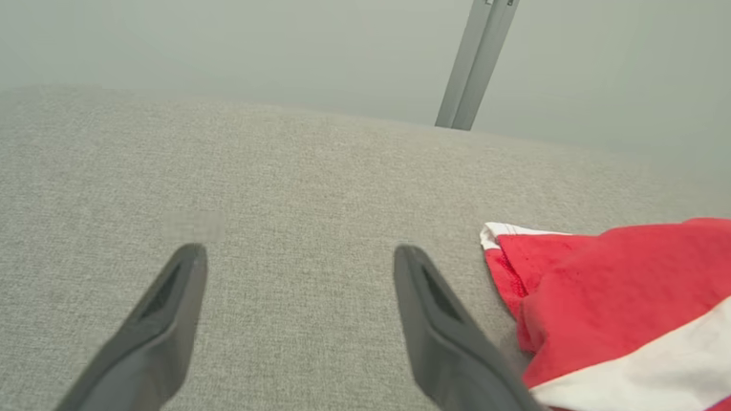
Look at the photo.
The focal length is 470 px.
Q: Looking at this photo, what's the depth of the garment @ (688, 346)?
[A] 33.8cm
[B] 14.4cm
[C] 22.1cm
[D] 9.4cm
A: [C]
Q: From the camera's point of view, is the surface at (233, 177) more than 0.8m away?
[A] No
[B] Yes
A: [A]
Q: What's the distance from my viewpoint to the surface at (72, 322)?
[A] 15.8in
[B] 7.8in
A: [B]
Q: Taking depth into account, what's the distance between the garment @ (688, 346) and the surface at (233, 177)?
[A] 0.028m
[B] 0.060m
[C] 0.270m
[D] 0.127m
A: [C]
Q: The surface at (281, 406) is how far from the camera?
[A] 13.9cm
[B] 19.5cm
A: [B]
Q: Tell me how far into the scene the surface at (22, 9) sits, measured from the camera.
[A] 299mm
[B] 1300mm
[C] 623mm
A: [C]
